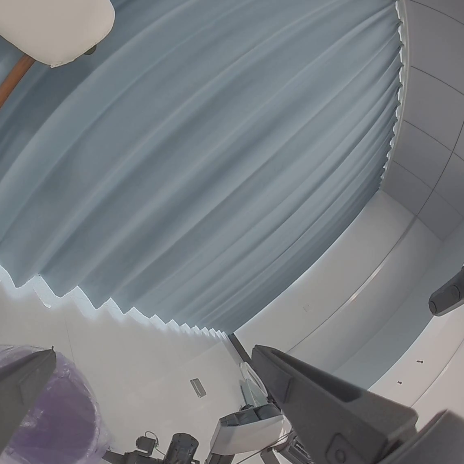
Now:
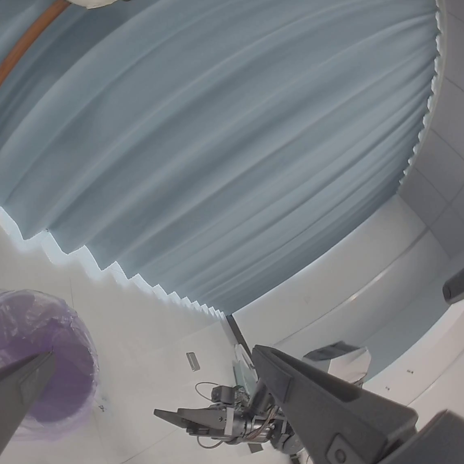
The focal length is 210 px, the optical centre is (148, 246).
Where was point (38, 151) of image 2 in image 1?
[23, 202]
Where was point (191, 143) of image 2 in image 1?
[170, 180]
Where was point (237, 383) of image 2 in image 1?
[246, 402]
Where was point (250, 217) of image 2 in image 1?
[237, 239]
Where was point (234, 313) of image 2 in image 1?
[236, 331]
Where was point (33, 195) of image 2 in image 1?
[22, 245]
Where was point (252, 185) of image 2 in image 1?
[235, 210]
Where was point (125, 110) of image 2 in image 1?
[102, 157]
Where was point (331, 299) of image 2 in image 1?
[330, 304]
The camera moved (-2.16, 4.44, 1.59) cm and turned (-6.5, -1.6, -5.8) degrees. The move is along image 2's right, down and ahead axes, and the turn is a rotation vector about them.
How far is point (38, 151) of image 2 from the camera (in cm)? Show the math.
Match in image 1: (23, 202)
Lens distortion: too large to triangulate
Estimated depth ≈ 53.3 cm
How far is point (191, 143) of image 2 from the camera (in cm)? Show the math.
Match in image 1: (170, 180)
Lens distortion: too large to triangulate
Estimated depth ≈ 58.9 cm
